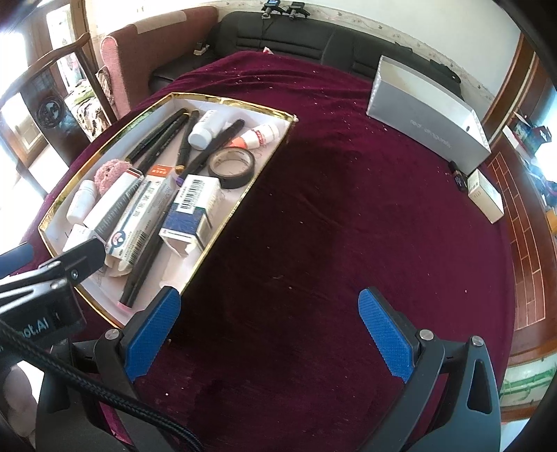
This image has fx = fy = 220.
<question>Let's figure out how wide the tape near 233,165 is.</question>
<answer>54 mm</answer>
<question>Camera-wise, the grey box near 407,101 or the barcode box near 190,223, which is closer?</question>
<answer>the barcode box</answer>
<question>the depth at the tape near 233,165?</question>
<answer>261 mm</answer>
